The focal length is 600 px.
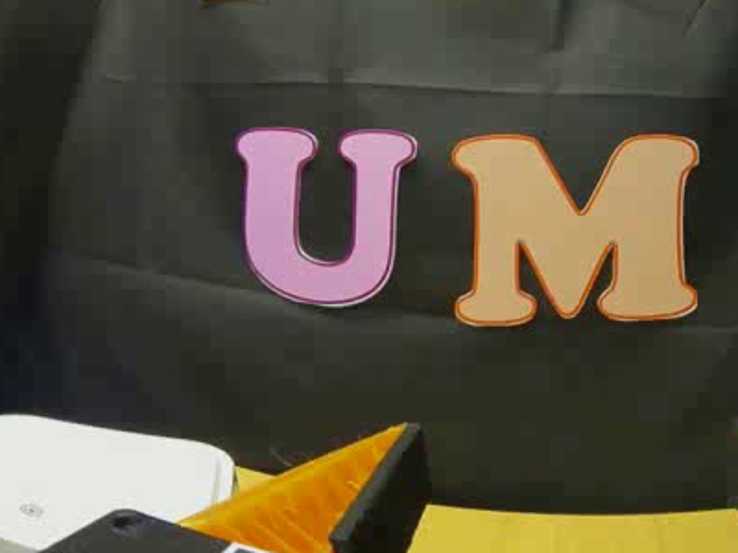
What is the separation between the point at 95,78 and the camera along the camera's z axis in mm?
1018

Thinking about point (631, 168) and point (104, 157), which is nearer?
point (631, 168)

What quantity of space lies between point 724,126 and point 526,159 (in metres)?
0.28

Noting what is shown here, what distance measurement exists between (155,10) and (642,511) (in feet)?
4.21

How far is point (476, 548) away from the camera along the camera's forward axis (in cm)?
63.8

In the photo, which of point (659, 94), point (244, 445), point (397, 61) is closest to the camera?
point (659, 94)

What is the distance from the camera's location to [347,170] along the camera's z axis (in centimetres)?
86.2

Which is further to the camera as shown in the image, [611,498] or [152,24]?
[152,24]

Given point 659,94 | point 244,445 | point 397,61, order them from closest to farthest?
point 659,94, point 397,61, point 244,445

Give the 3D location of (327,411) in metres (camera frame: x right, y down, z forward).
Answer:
(-0.076, 0.239, 0.897)

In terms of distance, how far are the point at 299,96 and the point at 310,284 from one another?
328 millimetres

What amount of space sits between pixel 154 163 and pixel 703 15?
94.2 cm

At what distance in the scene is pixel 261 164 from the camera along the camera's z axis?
0.91 meters

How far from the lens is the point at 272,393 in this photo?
92.2 cm

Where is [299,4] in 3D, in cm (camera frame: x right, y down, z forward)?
(-14.6, -49.9, 89.0)

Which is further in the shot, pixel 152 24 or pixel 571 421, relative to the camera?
pixel 152 24

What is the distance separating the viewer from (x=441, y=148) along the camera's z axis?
0.81 meters

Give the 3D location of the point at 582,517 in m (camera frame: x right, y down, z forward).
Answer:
(0.242, 0.376, 0.686)

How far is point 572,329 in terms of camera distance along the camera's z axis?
0.76 meters

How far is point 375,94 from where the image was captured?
0.84 m

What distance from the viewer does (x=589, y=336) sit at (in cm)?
75.6

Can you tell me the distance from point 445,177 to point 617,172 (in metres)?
0.24

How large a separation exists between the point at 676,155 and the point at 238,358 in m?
0.75
